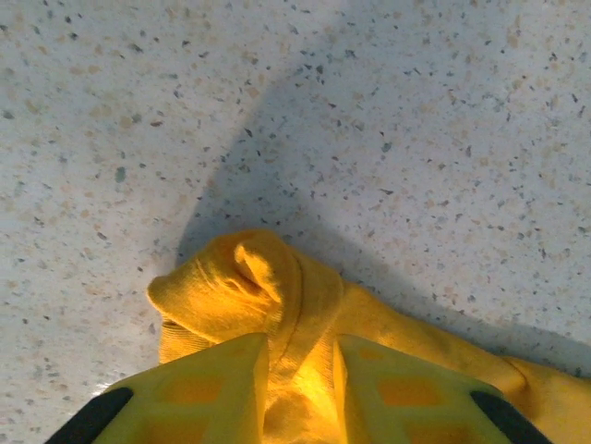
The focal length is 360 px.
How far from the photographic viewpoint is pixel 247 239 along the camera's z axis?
11.2cm

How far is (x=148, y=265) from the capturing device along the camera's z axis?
12.8cm

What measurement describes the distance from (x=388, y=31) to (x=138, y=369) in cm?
15.4

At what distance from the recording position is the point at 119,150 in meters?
0.121

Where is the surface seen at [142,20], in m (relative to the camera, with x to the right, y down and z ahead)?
(-0.050, -0.066, 0.116)

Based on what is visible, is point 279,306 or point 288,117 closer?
point 279,306

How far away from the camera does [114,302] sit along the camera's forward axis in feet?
0.423

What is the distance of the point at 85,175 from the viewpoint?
0.121m

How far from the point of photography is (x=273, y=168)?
0.129 m

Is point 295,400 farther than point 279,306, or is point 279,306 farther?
point 295,400

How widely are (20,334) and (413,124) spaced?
161 millimetres

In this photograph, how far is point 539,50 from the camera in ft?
0.448

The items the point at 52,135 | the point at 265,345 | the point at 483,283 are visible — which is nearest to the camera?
the point at 265,345

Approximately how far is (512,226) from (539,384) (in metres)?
0.063

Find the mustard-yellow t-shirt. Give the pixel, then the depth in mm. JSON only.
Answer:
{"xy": [278, 297], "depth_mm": 102}

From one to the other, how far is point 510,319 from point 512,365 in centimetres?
2.0

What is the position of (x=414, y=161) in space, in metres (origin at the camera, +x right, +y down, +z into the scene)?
(0.045, -0.023, 0.136)

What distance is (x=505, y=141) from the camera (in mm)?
140
